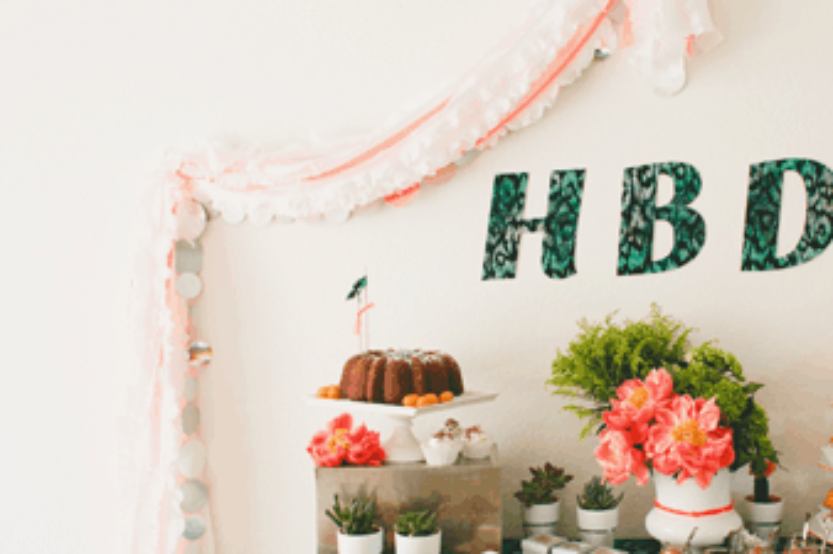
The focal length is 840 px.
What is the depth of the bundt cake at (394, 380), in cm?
170.7
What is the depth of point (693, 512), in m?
1.632
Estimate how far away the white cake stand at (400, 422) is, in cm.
172.1
